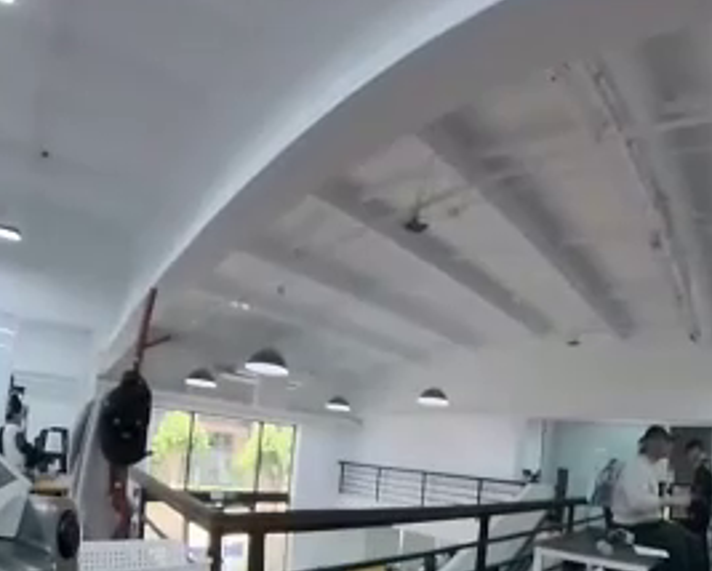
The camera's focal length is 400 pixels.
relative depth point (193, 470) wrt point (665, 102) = 13.4 ft
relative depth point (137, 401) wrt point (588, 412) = -12.3 ft
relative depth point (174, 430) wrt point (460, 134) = 10.8 ft
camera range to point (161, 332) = 20.9 ft
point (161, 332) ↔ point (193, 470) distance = 7.3 ft
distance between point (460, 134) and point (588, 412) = 14.2 ft
